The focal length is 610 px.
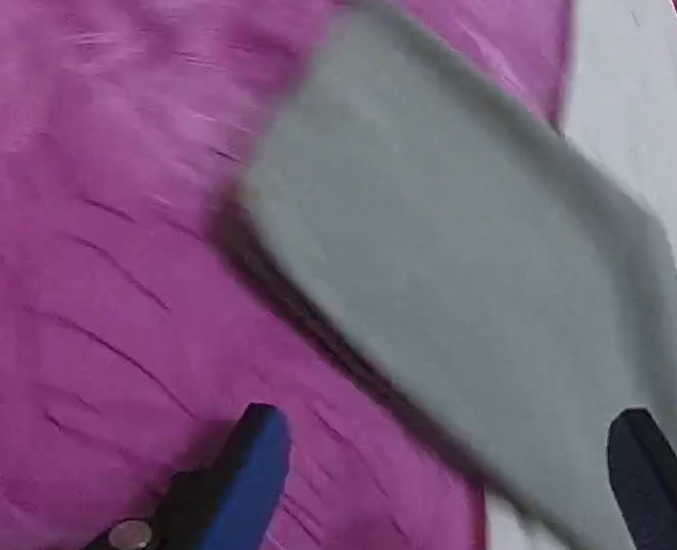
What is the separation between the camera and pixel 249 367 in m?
0.13

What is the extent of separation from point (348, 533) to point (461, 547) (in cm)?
3.4

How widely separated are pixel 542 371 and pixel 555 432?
0.02 meters

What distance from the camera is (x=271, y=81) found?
6.68 inches

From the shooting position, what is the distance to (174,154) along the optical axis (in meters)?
0.14

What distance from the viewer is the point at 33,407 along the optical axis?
0.313 feet

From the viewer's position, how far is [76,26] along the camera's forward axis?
0.13m

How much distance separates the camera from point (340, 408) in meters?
0.14

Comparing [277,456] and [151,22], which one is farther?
[151,22]

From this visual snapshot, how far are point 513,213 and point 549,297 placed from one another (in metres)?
0.03

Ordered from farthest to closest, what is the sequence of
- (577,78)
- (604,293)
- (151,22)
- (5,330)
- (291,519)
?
(577,78), (604,293), (151,22), (291,519), (5,330)

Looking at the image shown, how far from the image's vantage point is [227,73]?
0.16 metres

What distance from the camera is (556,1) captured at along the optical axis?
36.3cm

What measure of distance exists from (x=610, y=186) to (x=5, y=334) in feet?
0.84

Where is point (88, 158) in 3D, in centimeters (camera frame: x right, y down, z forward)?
(-5.5, -2.4, 12.2)

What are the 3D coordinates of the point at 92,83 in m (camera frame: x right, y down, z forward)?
(-0.060, -0.044, 0.130)

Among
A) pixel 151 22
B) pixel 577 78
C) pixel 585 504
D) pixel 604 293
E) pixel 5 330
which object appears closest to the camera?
pixel 5 330

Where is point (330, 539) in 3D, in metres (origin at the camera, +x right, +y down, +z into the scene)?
(-0.003, 0.056, 0.121)

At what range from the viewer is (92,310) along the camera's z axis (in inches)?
4.35

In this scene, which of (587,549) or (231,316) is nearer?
(231,316)

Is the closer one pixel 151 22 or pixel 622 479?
pixel 622 479

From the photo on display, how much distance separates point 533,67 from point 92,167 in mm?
248

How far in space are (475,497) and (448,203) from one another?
94 millimetres
